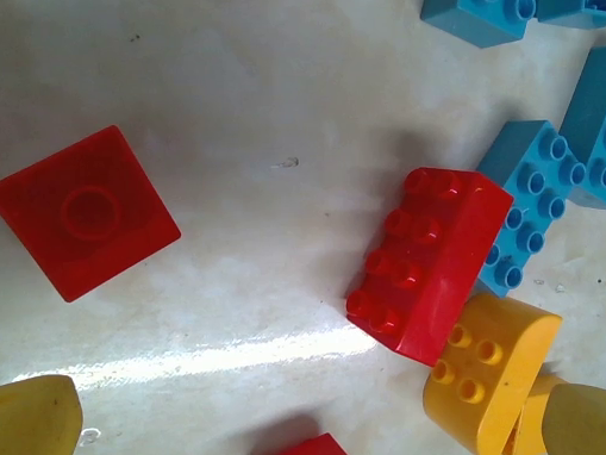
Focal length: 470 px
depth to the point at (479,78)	181 millimetres.
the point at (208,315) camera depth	152 millimetres.
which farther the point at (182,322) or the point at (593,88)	The point at (593,88).
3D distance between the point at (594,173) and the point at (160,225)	170 millimetres.
